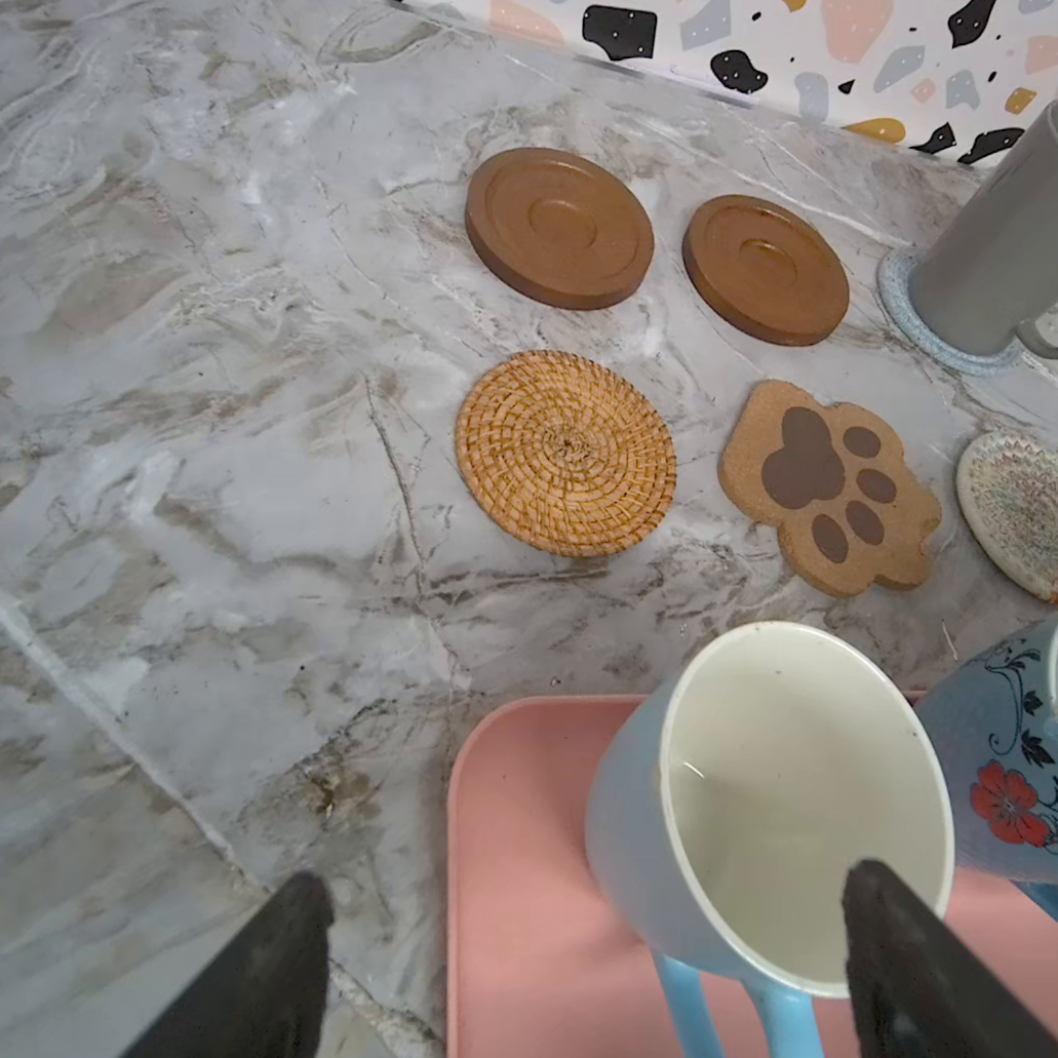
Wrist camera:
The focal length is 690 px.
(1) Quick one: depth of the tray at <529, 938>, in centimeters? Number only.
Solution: 23.2
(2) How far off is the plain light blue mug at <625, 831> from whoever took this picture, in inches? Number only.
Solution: 7.3
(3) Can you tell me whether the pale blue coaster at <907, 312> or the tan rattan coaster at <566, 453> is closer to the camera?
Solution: tan rattan coaster
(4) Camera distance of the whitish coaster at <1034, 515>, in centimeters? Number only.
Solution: 39.4
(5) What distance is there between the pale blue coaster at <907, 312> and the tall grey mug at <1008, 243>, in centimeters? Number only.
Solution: 6.8
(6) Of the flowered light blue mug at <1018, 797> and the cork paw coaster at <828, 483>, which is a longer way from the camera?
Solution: cork paw coaster
